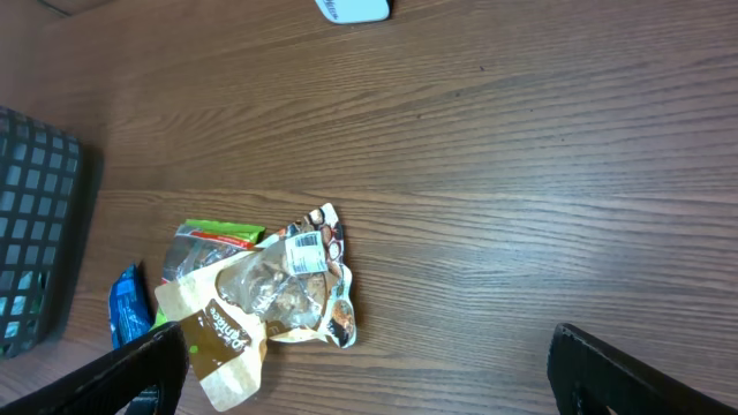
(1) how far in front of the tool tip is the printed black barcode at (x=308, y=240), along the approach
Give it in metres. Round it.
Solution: 0.28 m
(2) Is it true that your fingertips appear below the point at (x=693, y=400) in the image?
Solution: no
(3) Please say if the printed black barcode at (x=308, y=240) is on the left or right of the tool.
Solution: left
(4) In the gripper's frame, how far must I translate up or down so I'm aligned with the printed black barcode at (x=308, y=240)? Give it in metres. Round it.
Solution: 0.13 m down
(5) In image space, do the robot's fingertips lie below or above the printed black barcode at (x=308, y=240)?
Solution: below
